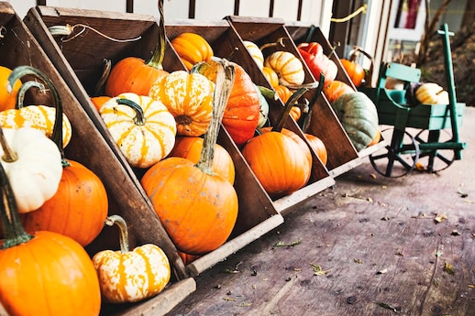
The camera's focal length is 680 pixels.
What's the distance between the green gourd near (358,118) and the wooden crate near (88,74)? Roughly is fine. Approx. 70cm.
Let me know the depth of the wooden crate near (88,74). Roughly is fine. Approx. 111cm.
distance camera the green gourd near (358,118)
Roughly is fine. Approx. 155cm.
